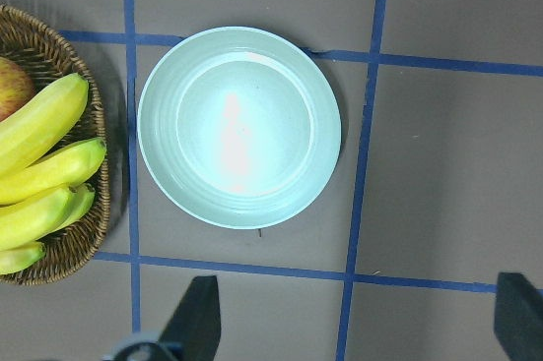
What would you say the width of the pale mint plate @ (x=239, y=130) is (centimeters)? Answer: 19.4 cm
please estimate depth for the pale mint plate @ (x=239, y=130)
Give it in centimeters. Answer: 46.1 cm
